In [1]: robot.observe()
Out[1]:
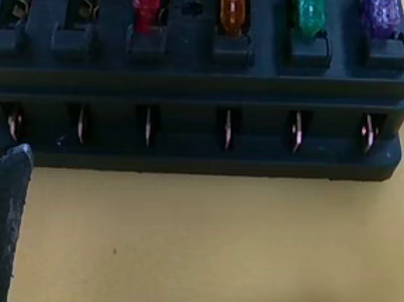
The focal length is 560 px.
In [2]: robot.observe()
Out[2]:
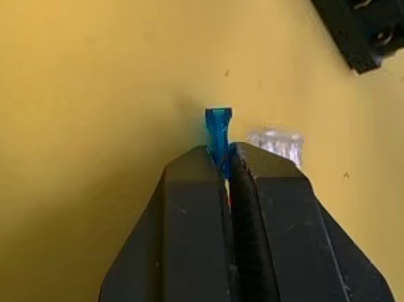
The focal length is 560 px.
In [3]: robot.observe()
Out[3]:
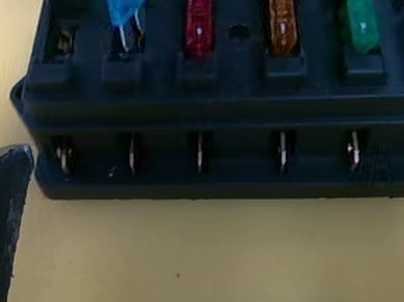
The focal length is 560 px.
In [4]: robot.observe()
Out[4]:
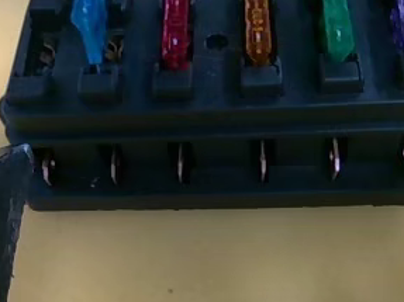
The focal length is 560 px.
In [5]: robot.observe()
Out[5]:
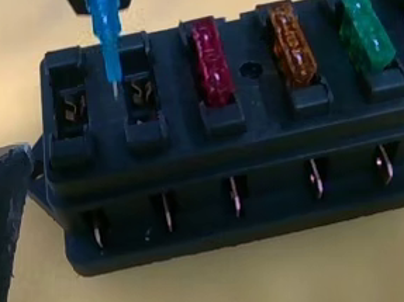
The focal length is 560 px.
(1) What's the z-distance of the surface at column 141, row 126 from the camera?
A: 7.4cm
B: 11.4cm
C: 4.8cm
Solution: B
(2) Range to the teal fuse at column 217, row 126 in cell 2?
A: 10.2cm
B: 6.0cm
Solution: A
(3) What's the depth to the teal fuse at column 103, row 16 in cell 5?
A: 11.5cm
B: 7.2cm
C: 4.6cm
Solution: A
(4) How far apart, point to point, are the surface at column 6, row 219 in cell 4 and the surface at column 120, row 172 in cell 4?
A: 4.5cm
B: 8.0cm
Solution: A
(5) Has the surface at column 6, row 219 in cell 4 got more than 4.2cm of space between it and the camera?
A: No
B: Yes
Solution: B
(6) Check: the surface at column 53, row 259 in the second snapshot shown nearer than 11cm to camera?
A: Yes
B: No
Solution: A
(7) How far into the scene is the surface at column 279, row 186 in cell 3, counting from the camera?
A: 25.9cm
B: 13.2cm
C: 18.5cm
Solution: B
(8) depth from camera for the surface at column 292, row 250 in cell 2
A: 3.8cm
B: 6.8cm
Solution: B
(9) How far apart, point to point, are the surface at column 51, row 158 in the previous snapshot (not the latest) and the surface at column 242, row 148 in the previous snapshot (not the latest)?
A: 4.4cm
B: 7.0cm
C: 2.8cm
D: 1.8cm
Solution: A
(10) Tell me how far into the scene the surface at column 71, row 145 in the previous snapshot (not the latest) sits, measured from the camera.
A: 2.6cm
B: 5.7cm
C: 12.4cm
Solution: C
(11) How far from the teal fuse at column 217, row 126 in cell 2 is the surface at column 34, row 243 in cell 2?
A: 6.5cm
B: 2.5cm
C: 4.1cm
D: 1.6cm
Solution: C
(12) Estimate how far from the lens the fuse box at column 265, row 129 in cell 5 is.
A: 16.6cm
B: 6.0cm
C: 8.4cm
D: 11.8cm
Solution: D
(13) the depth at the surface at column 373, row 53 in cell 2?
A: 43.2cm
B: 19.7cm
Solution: B
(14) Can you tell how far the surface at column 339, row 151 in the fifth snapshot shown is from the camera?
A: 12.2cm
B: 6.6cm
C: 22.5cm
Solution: A
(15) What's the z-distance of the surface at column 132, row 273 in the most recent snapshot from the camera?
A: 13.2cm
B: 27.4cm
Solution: A
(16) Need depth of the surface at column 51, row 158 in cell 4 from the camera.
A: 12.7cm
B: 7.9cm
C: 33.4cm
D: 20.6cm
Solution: A
